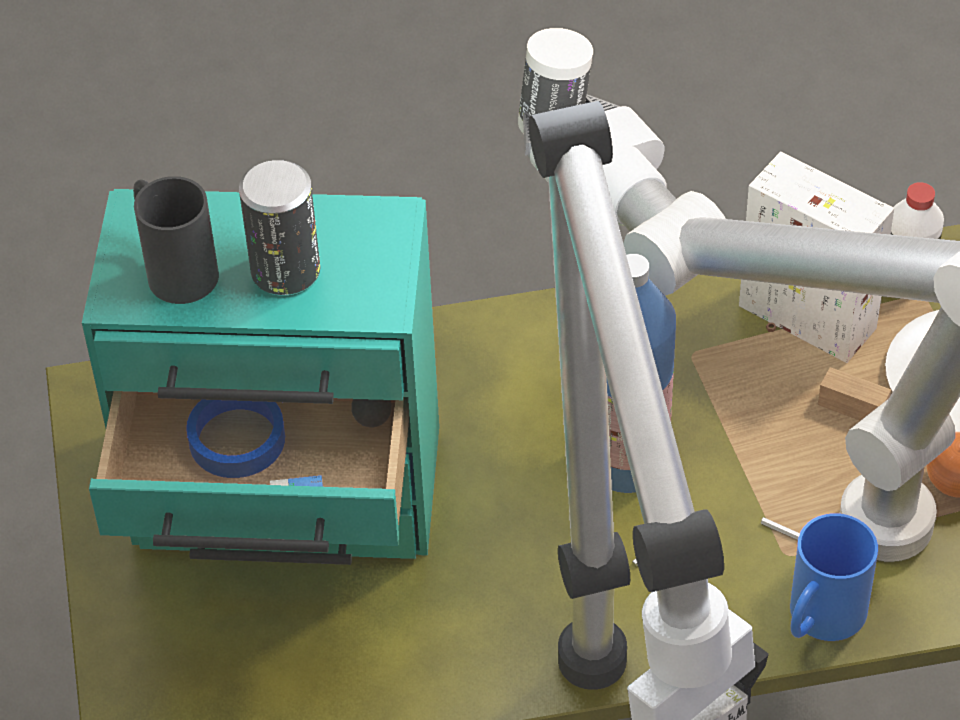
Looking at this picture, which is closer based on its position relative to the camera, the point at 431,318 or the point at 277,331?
the point at 277,331

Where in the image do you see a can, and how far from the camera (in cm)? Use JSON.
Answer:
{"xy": [280, 227], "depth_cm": 229.7}

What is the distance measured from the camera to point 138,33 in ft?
13.21

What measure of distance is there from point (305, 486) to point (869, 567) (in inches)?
22.00

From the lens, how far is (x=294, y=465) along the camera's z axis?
96.93 inches

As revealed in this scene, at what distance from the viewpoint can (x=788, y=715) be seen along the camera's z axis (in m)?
3.19

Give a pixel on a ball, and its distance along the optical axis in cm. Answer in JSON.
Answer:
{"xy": [371, 411], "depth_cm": 246.1}

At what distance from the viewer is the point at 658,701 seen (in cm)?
199.4

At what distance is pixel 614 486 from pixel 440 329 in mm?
293

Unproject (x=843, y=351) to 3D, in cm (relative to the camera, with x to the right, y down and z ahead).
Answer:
(39.6, -0.9, 275.4)

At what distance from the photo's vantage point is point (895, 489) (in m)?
2.49

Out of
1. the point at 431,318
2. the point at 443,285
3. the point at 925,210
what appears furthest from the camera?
the point at 443,285

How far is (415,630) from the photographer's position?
2.56m

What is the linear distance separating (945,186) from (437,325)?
4.033 feet

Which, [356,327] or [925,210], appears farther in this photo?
[925,210]

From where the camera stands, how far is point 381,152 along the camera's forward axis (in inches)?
151.34

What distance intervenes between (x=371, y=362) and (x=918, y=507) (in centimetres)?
61.9

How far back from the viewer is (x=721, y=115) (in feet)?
12.72

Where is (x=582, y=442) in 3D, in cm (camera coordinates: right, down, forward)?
(9.2, 7.4, 226.4)
